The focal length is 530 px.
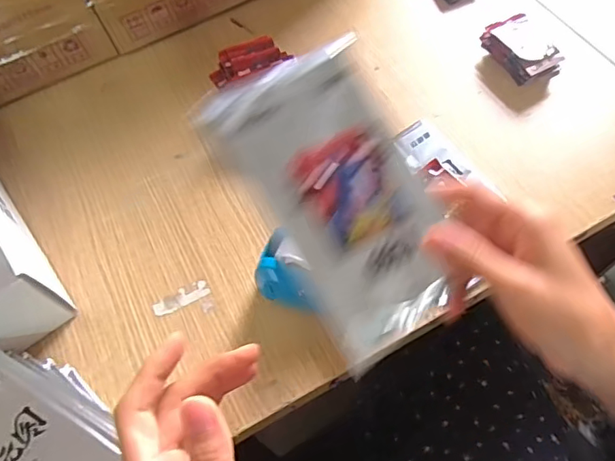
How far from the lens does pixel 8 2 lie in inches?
22.50

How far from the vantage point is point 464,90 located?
1.890 feet

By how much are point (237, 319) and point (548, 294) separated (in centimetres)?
28.7

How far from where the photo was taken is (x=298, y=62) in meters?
0.328

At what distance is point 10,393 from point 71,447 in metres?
0.065

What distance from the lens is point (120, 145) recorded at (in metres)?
0.606

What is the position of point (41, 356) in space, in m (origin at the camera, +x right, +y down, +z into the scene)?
(-0.231, 0.110, 0.485)

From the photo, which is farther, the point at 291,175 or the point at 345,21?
the point at 345,21

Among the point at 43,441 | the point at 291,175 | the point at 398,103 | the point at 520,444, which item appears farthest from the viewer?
the point at 398,103

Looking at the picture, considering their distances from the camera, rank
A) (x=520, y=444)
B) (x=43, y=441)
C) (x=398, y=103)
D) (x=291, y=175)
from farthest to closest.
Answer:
(x=398, y=103), (x=520, y=444), (x=43, y=441), (x=291, y=175)

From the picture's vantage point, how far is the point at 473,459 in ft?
1.711

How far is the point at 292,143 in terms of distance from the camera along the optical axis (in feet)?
1.046

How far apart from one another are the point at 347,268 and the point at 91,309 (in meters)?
0.297

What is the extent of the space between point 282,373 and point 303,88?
24.5 centimetres

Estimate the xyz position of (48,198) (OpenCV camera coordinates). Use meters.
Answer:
(-0.267, -0.033, 0.574)

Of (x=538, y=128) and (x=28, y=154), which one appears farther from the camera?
(x=28, y=154)

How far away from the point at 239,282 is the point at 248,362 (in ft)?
0.664

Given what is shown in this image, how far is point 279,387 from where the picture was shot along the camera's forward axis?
44.5cm

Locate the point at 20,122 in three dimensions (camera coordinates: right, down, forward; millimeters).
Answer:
(-330, -126, 641)

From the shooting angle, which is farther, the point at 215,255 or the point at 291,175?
the point at 215,255

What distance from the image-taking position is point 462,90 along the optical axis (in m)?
0.577

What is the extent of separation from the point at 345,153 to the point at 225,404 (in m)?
0.245

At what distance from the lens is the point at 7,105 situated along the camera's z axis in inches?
25.70
